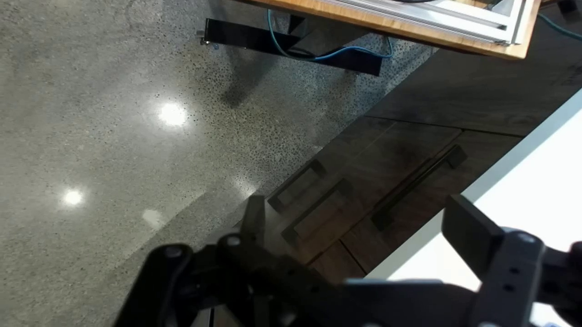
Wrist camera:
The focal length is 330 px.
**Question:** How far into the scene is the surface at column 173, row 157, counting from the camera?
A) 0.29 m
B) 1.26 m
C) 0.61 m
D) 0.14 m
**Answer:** B) 1.26 m

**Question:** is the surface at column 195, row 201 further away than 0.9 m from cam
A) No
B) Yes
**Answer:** B) Yes

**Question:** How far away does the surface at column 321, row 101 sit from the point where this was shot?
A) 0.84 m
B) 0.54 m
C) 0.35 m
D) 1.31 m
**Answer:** D) 1.31 m

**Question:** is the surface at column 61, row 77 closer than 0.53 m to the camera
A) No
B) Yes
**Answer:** A) No

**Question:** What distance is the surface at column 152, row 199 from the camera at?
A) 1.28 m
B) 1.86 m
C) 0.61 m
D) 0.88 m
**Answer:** A) 1.28 m

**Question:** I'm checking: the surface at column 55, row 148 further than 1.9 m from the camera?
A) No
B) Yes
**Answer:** A) No

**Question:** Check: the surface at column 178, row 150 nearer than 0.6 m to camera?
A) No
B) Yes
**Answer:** A) No

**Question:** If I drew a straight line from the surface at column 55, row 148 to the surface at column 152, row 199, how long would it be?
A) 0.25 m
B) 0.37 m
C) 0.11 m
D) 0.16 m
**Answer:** B) 0.37 m

